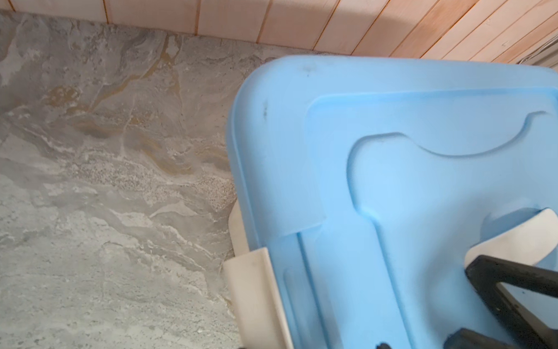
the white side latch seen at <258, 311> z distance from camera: 9.4 cm
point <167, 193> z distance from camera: 26.7 cm
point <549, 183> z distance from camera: 18.9 cm
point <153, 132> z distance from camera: 28.0 cm
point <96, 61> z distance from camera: 28.3 cm
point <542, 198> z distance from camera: 17.9 cm
